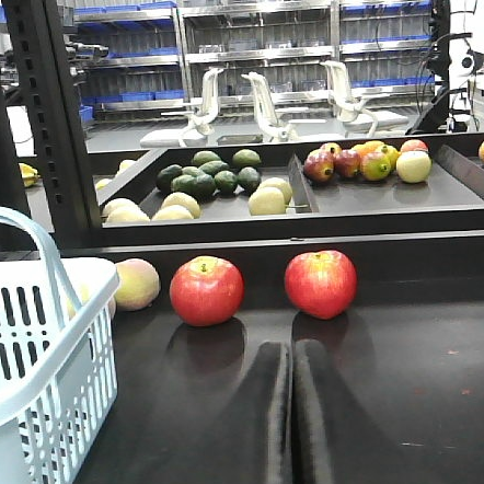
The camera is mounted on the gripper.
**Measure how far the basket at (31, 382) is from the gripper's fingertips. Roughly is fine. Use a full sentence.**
Right now, the basket at (31, 382) is 31 centimeters from the gripper tips.

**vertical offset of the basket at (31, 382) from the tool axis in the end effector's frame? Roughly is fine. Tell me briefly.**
Move 15 centimeters down.

